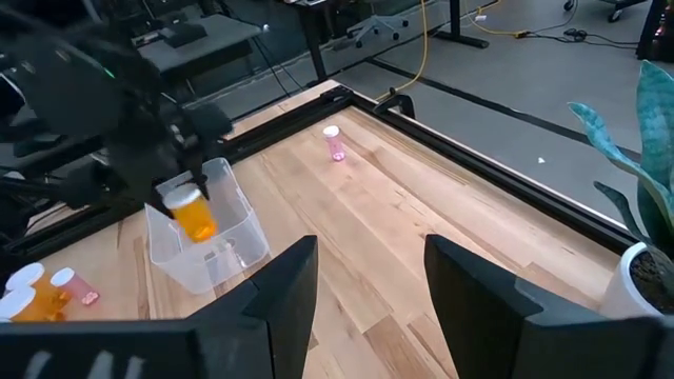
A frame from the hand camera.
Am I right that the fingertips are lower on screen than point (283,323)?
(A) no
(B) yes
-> A
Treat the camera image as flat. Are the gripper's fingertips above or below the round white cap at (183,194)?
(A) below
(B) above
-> A
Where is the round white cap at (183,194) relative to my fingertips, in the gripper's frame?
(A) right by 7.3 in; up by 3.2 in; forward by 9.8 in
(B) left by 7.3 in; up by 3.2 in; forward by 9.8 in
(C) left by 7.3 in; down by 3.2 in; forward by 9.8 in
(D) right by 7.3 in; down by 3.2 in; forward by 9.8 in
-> C
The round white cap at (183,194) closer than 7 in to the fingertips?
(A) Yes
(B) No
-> B
